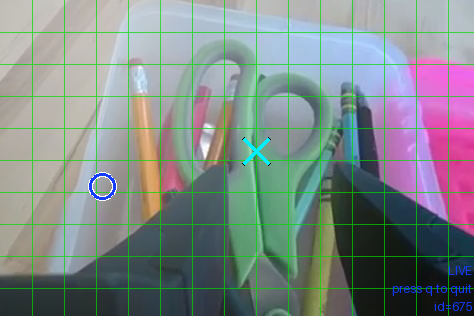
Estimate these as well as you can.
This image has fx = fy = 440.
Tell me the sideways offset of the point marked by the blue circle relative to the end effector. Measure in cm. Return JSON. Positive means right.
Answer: {"right_cm": -6.5}
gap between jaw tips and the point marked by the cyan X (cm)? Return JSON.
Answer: {"value_cm": 4.6}
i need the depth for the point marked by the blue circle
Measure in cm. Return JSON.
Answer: {"value_cm": 17.7}
